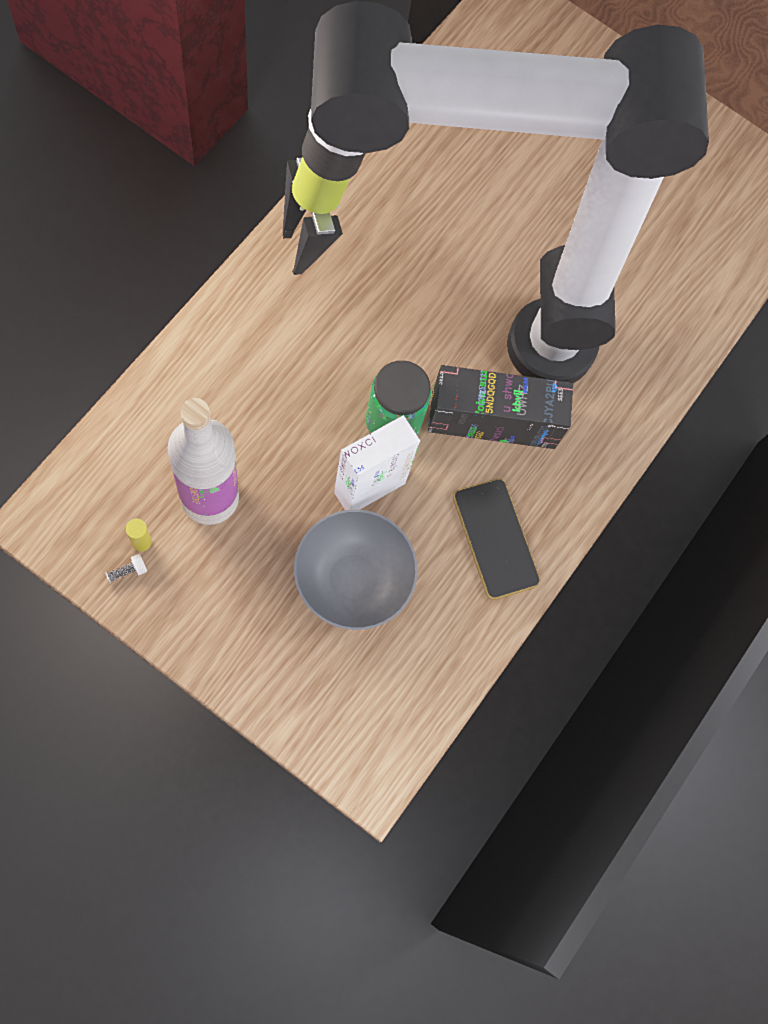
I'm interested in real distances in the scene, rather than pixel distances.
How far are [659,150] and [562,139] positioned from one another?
670mm

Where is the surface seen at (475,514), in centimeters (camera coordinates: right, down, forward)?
(12.0, 0.3, 153.9)

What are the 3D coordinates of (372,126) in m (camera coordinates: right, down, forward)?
(-0.011, -0.368, 1.117)

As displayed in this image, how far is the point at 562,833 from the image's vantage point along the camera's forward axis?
1.630 metres

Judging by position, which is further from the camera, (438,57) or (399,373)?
(399,373)

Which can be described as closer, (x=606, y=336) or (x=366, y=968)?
(x=606, y=336)

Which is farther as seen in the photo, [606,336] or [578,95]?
[606,336]

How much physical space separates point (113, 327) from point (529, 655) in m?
1.089

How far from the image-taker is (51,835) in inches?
84.36

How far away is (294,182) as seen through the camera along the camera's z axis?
1.273 metres

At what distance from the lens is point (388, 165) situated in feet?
5.535

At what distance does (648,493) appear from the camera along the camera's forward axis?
2.441 metres

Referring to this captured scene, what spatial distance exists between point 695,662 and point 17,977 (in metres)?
1.326

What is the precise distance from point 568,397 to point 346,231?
1.334ft

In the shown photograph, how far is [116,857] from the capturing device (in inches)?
84.33

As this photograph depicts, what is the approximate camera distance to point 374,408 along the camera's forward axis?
1480 mm

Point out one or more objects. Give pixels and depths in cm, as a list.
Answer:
- phone [496, 539]: 153.2 cm
- cylinder [138, 535]: 143.3 cm

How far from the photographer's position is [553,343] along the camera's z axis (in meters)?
1.496
